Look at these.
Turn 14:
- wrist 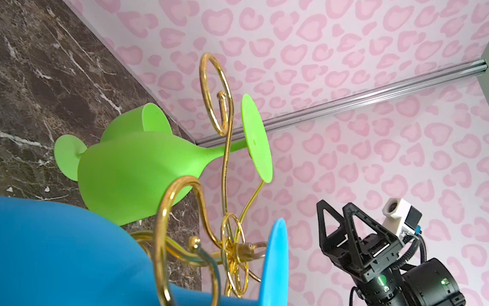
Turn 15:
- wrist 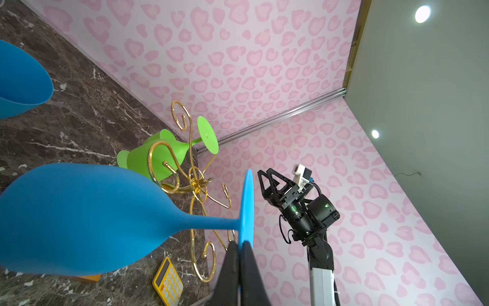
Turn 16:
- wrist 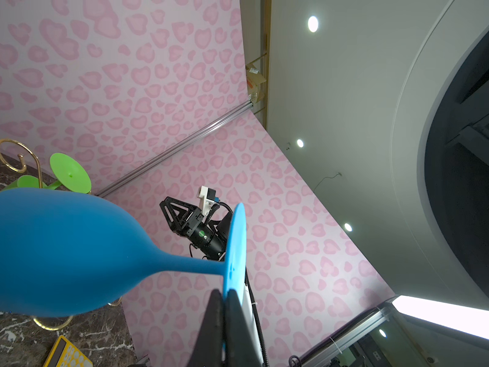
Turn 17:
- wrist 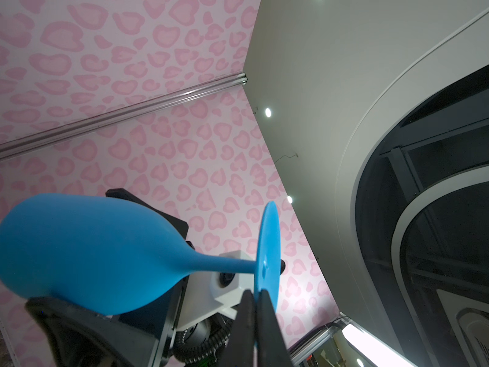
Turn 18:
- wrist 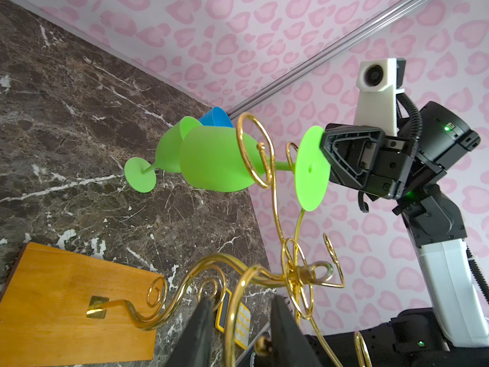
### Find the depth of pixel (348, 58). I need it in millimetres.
801 millimeters

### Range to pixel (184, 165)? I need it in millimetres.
284 millimeters

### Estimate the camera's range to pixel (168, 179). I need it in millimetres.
545 millimeters

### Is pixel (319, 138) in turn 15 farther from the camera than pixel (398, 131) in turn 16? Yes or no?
no

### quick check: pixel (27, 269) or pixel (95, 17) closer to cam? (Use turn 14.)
pixel (27, 269)

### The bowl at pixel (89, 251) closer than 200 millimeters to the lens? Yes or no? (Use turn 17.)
yes

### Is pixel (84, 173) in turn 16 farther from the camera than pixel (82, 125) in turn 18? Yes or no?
no

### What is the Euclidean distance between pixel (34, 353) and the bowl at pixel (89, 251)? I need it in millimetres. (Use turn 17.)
855 millimeters

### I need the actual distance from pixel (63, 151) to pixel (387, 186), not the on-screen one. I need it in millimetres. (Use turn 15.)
1143 millimeters

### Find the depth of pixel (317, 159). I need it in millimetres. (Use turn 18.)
225 millimeters

